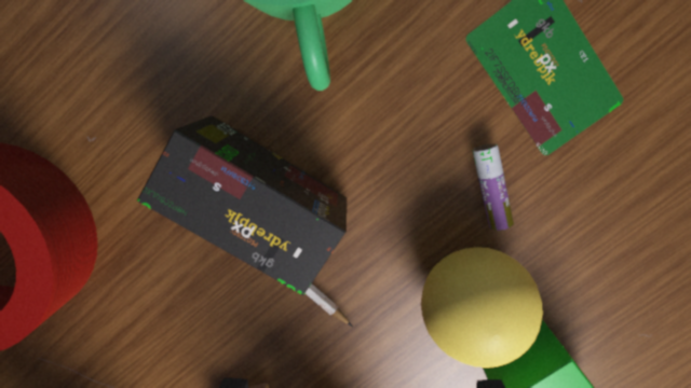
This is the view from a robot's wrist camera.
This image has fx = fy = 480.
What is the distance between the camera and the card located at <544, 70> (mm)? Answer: About 274 millimetres.
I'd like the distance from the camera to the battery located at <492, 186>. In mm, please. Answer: About 278 millimetres.
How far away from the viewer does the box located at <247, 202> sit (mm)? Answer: About 231 millimetres.
